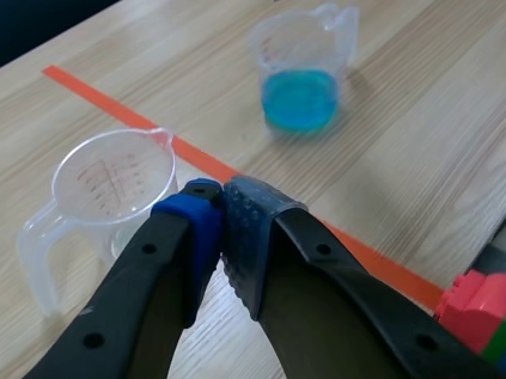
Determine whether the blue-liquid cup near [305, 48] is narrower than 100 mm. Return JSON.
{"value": true}
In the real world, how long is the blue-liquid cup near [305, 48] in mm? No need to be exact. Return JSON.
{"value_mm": 116}
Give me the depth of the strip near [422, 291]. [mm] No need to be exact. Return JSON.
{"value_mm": 329}
